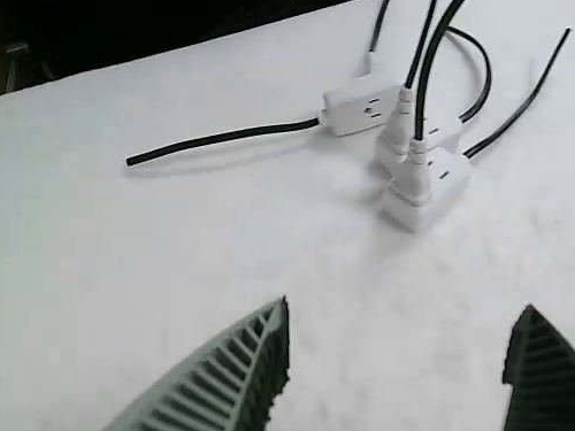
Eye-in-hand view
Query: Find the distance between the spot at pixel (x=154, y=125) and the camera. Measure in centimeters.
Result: ~31.5 cm.
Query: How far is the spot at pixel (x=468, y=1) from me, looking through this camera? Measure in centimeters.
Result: ~33.9 cm.
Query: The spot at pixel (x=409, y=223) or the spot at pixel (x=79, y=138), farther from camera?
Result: The spot at pixel (x=79, y=138).
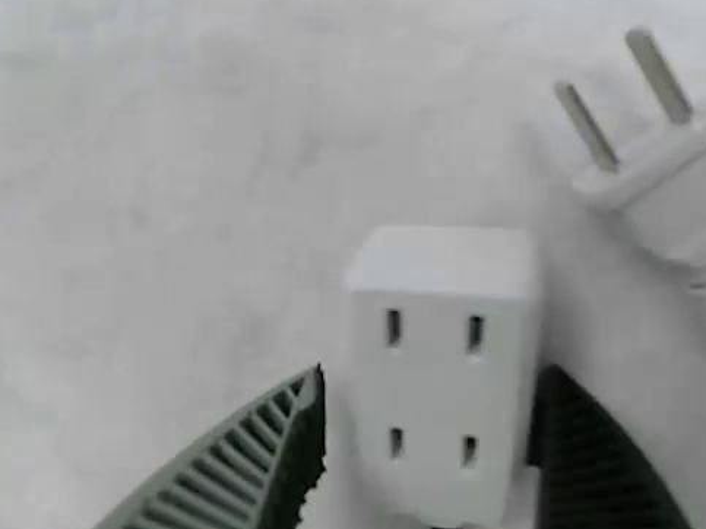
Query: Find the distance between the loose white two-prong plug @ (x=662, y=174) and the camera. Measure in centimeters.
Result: ~10.4 cm.
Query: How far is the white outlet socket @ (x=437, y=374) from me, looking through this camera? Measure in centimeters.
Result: ~10.9 cm.
